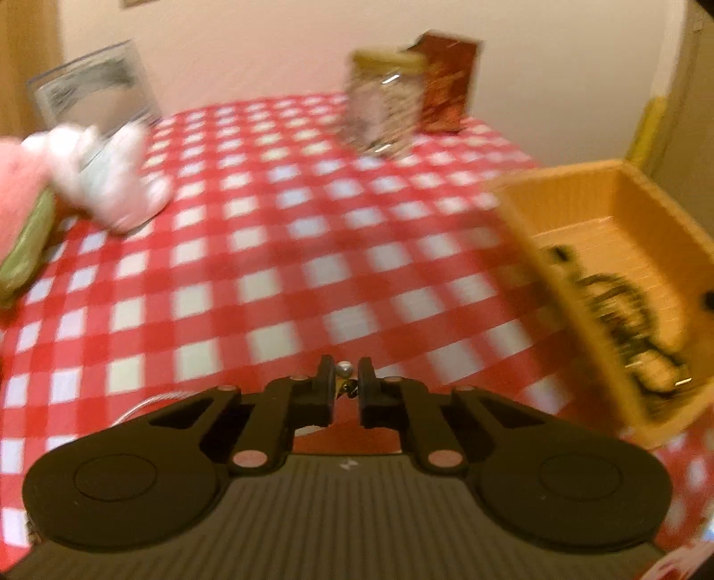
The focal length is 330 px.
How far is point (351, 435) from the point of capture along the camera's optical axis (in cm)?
17.4

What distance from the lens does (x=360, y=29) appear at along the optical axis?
0.518m

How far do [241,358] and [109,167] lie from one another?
0.197m

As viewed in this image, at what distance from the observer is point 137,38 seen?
0.383 meters

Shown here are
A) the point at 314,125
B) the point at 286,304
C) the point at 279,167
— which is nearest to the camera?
the point at 286,304

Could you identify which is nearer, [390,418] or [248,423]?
[248,423]

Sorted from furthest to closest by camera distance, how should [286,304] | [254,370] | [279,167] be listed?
[279,167]
[286,304]
[254,370]

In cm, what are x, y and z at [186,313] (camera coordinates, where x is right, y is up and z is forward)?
(-11.9, -2.3, 22.4)

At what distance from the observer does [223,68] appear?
49.9cm

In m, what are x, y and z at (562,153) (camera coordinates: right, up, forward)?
(0.755, 0.455, 0.931)

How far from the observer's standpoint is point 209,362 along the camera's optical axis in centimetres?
19.9

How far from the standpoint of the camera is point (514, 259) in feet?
0.962

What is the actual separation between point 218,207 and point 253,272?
0.340ft

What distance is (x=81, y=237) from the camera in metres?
0.269

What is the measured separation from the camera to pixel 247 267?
0.260m

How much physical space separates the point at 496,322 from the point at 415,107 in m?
0.288

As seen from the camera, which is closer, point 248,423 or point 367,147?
point 248,423

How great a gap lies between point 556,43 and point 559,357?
36.41 inches

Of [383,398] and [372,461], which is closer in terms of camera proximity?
[372,461]

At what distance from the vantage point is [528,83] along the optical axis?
697 millimetres

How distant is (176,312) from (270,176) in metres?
0.202

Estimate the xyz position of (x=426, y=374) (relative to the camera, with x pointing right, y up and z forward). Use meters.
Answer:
(0.051, -0.059, 0.206)

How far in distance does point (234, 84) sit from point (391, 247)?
19.55 inches
